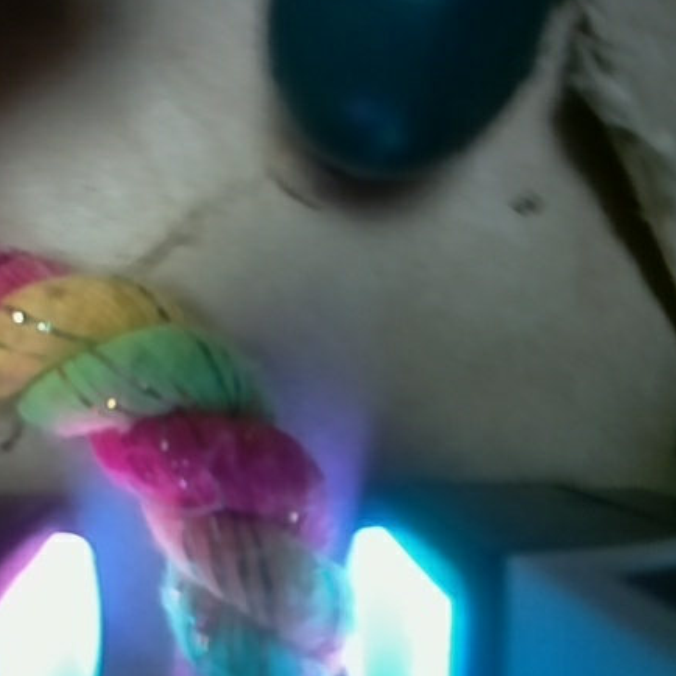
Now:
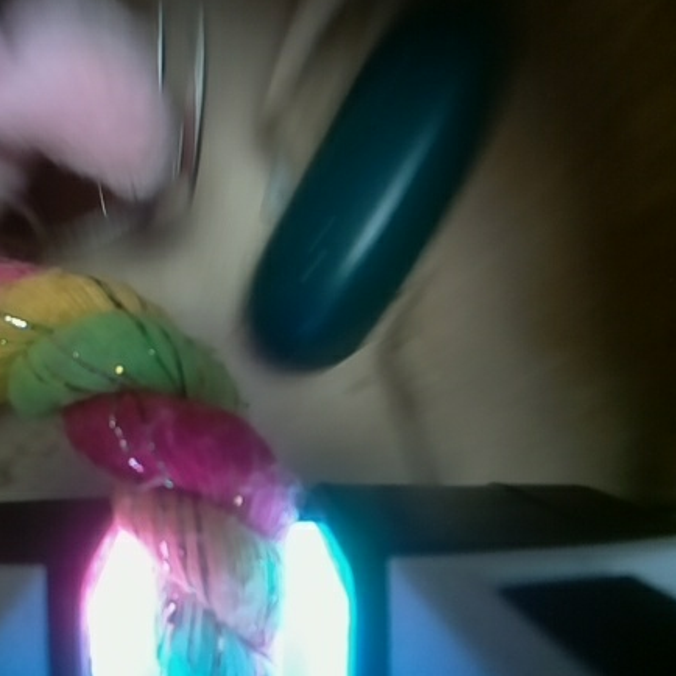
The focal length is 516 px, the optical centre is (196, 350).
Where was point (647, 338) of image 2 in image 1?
out of view
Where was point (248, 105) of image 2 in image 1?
out of view
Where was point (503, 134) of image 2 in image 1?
out of view
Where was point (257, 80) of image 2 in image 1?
out of view
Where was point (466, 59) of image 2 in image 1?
out of view
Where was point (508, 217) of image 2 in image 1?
out of view
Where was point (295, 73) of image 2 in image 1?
out of view
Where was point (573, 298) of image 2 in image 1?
out of view
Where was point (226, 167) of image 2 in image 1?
out of view
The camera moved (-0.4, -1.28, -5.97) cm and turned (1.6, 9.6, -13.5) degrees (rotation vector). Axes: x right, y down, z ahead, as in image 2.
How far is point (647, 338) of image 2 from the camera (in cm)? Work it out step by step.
Same point in image 1: out of view, so can't triangulate
Estimated depth ≈ 11.1 cm
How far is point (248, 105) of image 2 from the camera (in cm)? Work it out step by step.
Same point in image 1: out of view, so can't triangulate
Estimated depth ≈ 10.7 cm
